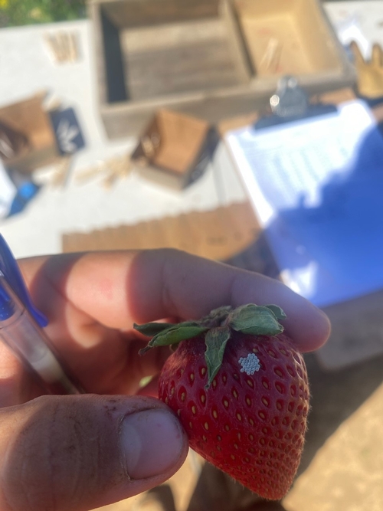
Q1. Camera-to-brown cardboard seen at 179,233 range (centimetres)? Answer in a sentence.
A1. The distance from the camera to the brown cardboard seen at 179,233 is 69.2 cm.

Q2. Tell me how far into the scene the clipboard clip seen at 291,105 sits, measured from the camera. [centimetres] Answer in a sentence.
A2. The clipboard clip seen at 291,105 sits 74.3 cm from the camera.

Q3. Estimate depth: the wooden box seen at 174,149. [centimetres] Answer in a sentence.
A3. From the viewpoint of this photo, the wooden box seen at 174,149 is 77.6 cm away.

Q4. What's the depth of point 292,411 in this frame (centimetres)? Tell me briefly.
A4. Along the camera's viewing axis, point 292,411 is 42.1 cm out.

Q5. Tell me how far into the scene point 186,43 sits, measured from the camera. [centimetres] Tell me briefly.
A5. Point 186,43 has a depth from the camera of 85.4 cm.

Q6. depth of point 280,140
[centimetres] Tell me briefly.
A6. The camera is separated from point 280,140 by 75.9 cm.

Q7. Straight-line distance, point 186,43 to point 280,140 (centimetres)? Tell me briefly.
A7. The Euclidean distance from point 186,43 to point 280,140 measures 22.8 cm.

